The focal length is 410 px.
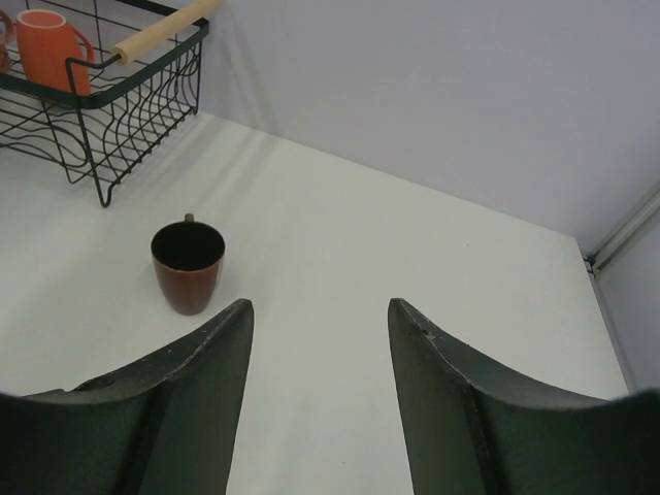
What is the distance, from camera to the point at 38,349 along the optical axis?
362 mm

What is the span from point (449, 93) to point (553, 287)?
1.075ft

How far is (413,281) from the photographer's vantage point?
53.6 cm

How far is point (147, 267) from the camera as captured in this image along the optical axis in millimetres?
454

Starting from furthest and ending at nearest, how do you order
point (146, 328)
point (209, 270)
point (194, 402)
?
point (146, 328), point (209, 270), point (194, 402)

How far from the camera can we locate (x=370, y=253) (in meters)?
0.557

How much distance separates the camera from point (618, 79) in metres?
0.538

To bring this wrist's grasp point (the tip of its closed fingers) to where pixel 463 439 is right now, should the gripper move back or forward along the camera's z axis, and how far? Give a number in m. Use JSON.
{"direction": "back", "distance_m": 0.079}

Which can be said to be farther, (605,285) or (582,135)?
(605,285)

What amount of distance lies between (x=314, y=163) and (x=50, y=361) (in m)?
0.463

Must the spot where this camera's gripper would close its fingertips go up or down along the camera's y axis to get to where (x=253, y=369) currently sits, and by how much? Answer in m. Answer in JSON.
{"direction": "down", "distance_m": 0.097}

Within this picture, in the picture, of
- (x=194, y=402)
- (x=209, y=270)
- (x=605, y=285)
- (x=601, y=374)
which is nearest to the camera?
(x=194, y=402)

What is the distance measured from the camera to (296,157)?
681 millimetres

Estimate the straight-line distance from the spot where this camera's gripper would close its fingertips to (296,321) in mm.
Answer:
307

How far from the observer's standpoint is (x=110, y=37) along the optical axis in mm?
653

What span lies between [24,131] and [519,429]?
0.715 metres

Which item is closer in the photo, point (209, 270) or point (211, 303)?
point (209, 270)

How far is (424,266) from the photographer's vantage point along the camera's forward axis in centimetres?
56.1

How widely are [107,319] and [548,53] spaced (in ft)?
2.060

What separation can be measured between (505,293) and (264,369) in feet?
1.166

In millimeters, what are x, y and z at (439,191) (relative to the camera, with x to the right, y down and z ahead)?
(193, -105, 710)

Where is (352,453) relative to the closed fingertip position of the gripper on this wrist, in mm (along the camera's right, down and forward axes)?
(24, 162, 213)

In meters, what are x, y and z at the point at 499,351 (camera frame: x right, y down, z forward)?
(0.205, 0.121, 0.485)

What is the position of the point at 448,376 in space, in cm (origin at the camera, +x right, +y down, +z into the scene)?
(2.3, 2.5, 7.9)

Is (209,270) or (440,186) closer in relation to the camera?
(209,270)

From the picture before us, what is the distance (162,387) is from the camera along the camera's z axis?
0.069 m

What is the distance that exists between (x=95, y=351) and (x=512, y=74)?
2.019ft
